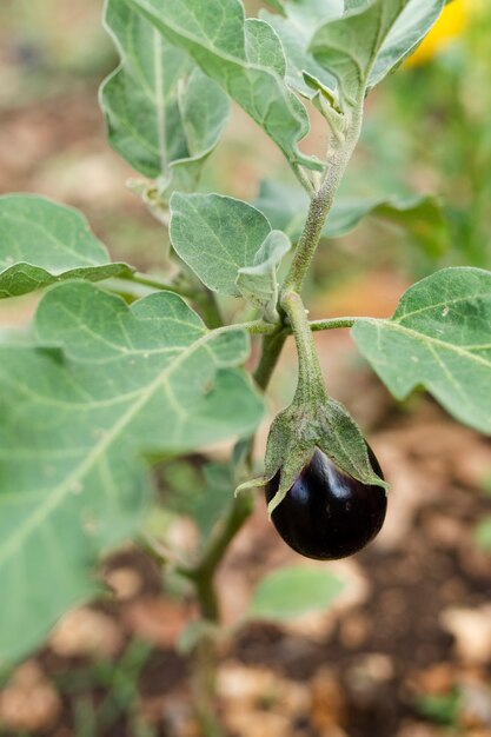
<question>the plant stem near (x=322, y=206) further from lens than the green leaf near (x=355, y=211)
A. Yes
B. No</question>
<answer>B. No</answer>
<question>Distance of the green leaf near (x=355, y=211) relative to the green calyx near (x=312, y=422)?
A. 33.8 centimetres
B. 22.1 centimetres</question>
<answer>B. 22.1 centimetres</answer>
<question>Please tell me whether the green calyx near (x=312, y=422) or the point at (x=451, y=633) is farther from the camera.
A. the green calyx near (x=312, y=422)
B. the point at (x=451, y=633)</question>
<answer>B. the point at (x=451, y=633)</answer>
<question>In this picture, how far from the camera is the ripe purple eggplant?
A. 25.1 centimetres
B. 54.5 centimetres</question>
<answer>B. 54.5 centimetres</answer>
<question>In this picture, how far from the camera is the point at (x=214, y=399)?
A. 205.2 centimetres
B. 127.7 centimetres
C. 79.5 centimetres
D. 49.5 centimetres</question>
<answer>D. 49.5 centimetres</answer>
